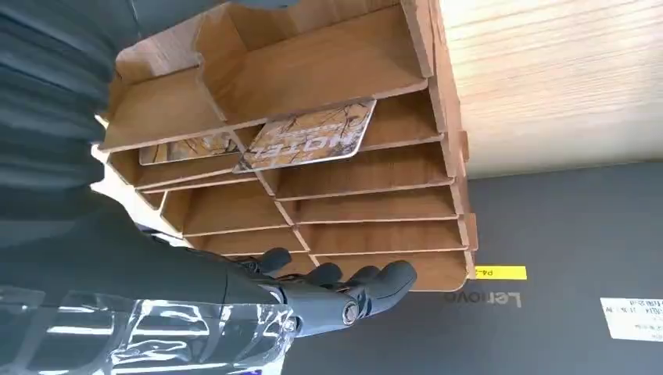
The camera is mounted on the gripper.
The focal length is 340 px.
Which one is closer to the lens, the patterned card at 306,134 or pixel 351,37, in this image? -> patterned card at 306,134
